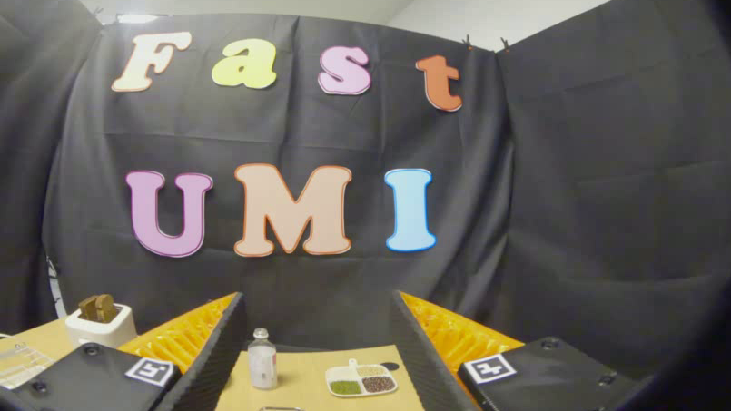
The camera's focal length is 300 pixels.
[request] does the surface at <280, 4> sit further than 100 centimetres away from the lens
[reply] yes
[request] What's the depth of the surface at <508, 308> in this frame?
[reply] 102.7 centimetres
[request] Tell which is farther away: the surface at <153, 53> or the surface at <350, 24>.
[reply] the surface at <350, 24>
